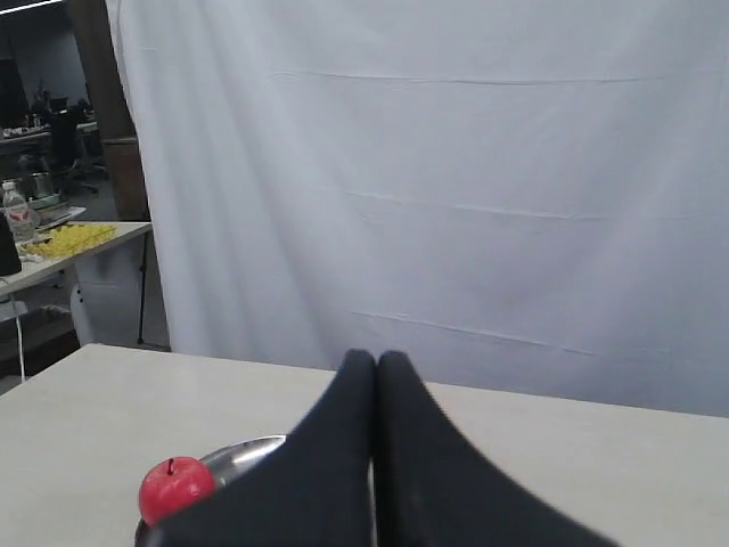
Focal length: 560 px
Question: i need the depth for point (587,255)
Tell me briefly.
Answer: Looks like 1106 mm.

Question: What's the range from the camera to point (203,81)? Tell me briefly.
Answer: Maybe 1287 mm.

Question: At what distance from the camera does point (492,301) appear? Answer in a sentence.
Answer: Point (492,301) sits about 1215 mm away.

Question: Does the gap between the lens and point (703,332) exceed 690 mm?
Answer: yep

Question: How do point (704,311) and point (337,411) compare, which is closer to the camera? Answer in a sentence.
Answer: It looks like point (337,411) is nearer.

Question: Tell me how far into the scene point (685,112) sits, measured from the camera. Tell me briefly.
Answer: Maybe 969 mm.

